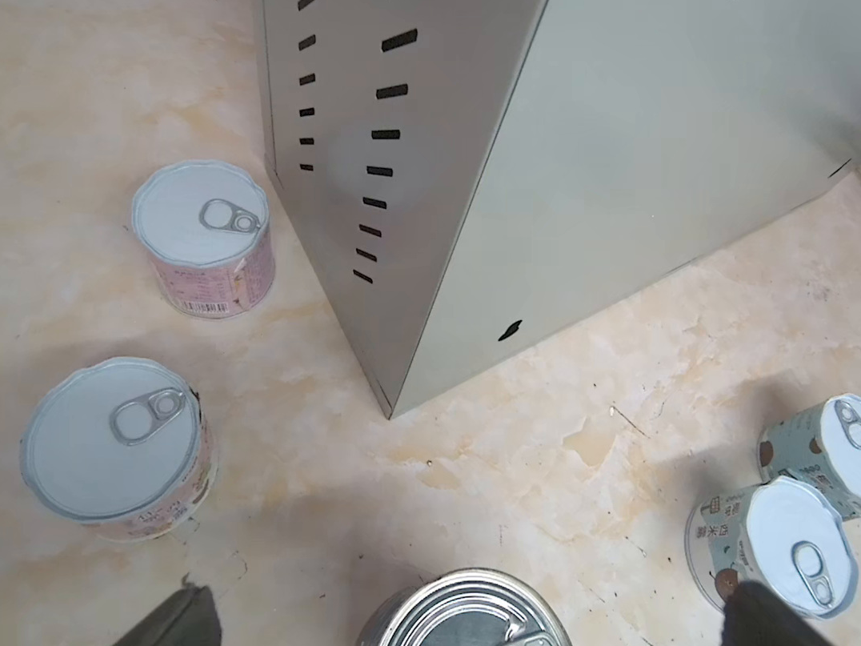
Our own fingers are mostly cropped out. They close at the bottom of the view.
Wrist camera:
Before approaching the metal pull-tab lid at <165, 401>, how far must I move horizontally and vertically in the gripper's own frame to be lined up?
148 mm left, 70 mm down.
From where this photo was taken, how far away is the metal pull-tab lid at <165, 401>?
~269 mm.
